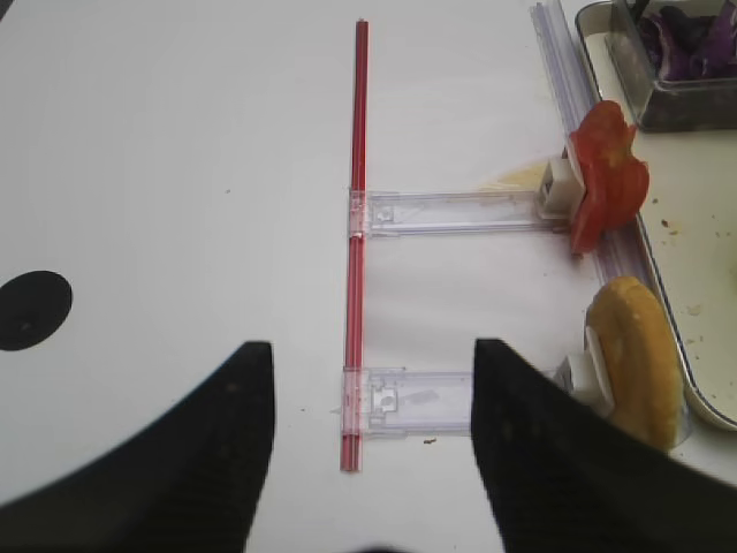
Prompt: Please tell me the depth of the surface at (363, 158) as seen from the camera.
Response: About 17.1 inches from the camera.

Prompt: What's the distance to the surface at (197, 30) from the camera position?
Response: I'd estimate 20.9 inches.

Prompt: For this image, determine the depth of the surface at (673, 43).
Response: 17.4 inches or so.

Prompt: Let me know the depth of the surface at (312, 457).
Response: 12.3 inches or so.

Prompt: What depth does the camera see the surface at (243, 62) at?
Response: Maybe 19.8 inches.

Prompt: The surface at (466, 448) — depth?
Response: It's about 11.5 inches away.

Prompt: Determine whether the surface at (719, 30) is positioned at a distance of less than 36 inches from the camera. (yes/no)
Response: yes

